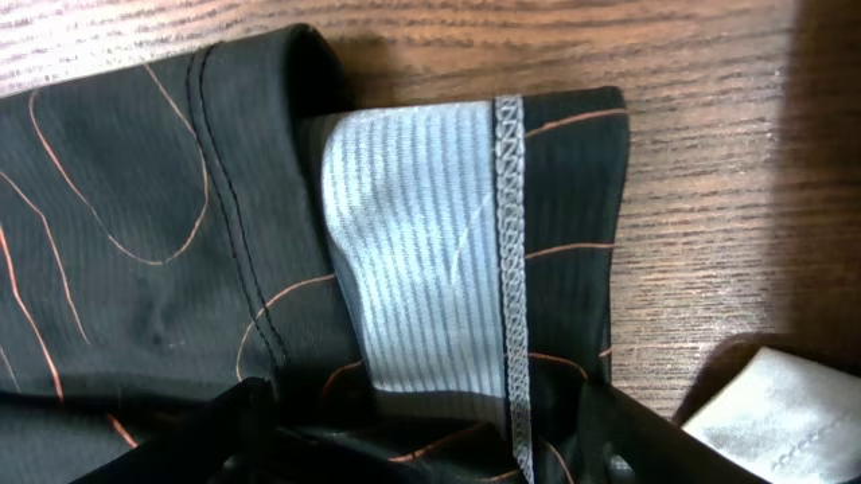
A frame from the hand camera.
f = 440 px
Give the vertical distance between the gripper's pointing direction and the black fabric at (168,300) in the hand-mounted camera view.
2.0 cm up

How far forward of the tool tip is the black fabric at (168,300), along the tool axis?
0.9 cm

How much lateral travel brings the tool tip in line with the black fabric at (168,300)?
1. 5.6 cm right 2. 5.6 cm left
2

